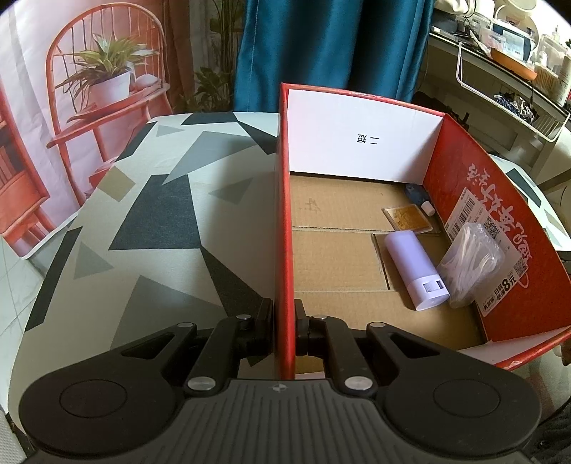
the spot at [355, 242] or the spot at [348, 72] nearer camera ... The spot at [355, 242]
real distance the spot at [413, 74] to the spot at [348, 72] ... 16.5 centimeters
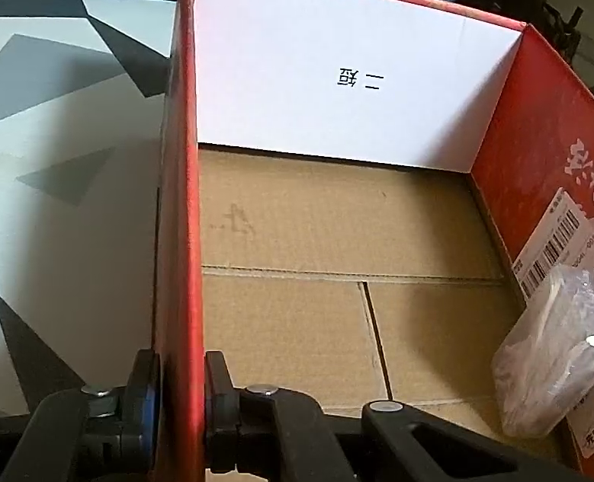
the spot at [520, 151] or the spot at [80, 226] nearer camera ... The spot at [80, 226]
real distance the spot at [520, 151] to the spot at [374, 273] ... 11.6 centimeters
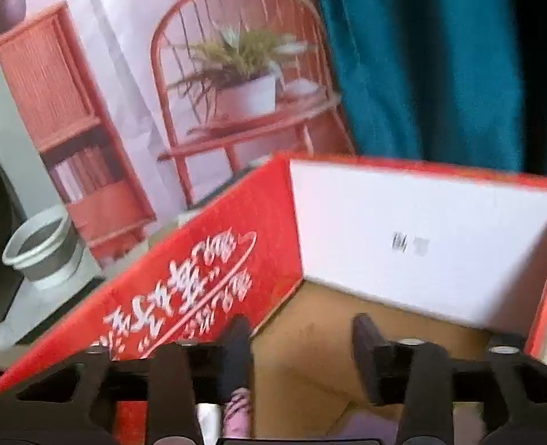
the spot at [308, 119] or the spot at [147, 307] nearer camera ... The spot at [147, 307]
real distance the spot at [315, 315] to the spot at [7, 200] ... 195.0 centimeters
